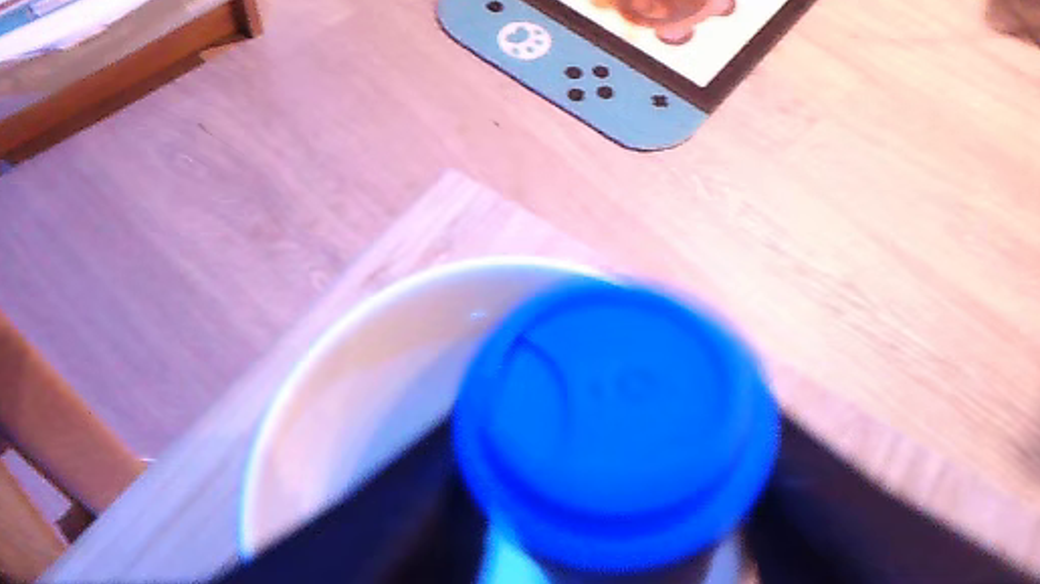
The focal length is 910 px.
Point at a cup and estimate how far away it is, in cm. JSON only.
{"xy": [614, 421], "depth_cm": 9.9}
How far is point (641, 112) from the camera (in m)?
1.293
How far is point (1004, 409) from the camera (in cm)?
109.4
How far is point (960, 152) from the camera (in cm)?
132.9
